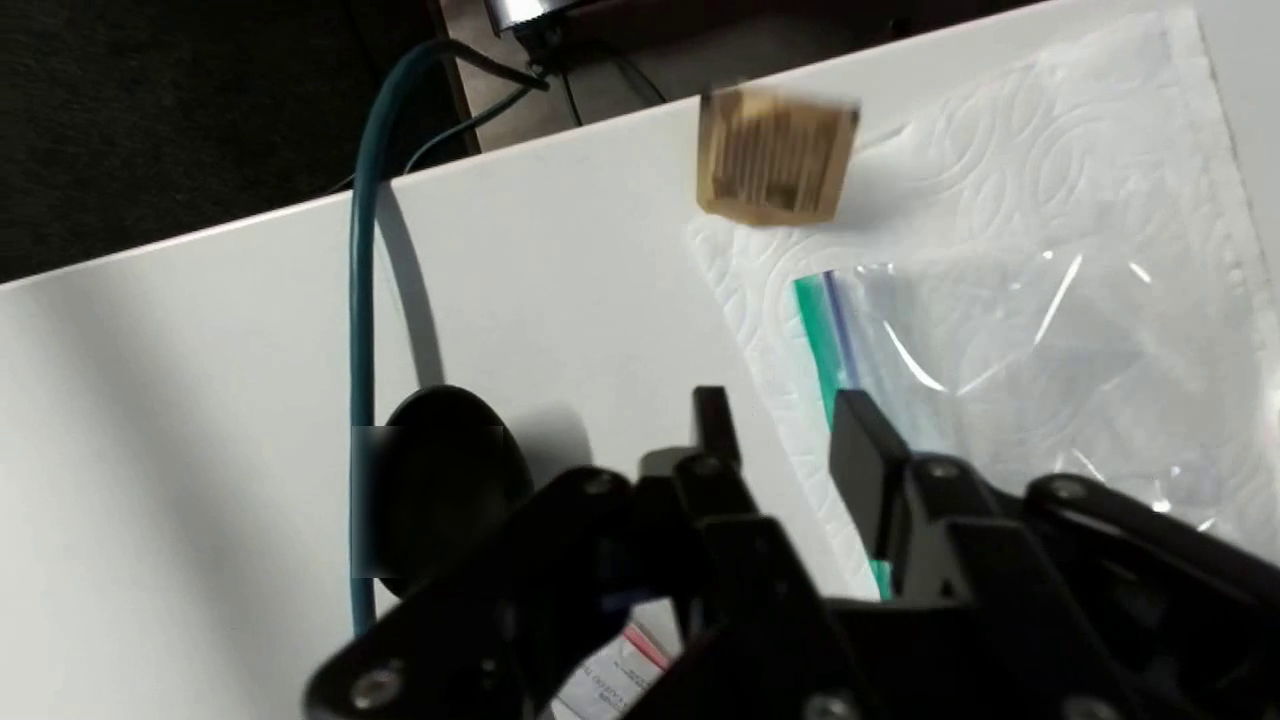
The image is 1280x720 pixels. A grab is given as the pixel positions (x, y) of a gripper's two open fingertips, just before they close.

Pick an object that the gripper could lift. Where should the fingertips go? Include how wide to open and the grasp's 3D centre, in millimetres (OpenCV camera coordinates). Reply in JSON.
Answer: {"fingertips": [[666, 153], [866, 177]], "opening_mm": 68, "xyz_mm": [41, -66, 247]}

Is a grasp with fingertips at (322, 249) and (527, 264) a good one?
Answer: No

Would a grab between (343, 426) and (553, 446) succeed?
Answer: Yes

